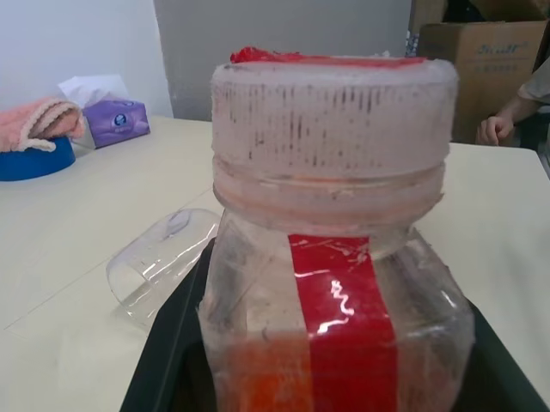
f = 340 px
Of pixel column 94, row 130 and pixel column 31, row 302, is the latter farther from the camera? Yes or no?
No.
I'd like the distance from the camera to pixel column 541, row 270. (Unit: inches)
Pixel column 541, row 270 appears at a camera distance of 10.4 inches.
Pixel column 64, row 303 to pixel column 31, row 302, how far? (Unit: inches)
Measured in 3D, the distance from pixel column 64, row 303 to pixel column 31, row 302 is 1.1 inches.
